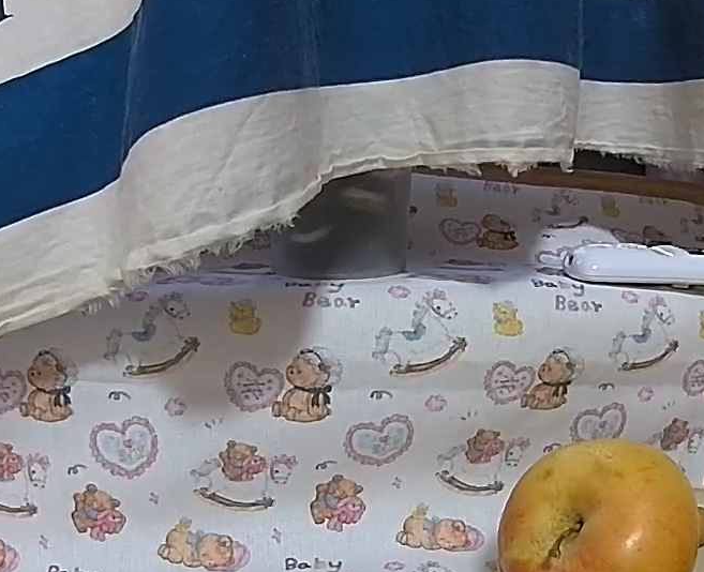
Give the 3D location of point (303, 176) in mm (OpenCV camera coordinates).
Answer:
(-18, -42, 249)

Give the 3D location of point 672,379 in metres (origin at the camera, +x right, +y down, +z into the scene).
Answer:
(0.191, 0.051, 0.357)

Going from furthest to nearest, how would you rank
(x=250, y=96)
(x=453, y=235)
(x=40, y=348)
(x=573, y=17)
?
(x=453, y=235), (x=40, y=348), (x=573, y=17), (x=250, y=96)

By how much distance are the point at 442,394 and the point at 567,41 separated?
0.609ft

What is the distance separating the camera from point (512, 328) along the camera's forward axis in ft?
1.09

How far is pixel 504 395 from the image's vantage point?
340mm

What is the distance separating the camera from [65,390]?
1.001 feet

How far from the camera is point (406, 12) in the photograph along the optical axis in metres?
0.28

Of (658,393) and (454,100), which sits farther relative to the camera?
(658,393)

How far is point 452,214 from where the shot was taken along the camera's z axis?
0.46 metres

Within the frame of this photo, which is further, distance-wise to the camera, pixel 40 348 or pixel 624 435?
pixel 624 435

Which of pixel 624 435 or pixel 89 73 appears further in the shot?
pixel 624 435

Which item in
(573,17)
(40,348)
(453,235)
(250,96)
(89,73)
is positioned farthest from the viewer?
(453,235)

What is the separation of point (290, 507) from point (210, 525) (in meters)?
0.04

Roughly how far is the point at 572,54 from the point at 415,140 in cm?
8.3

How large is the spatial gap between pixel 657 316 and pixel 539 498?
15.3cm

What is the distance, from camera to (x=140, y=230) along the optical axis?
0.23 m

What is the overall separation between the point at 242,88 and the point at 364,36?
3.36 inches

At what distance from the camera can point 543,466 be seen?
0.851ft

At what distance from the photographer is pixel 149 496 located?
12.57 inches

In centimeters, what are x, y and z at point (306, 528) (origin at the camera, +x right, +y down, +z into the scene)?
(-2.5, 13.1, 33.9)

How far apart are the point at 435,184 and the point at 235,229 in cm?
26.5

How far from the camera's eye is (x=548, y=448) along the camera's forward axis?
359mm
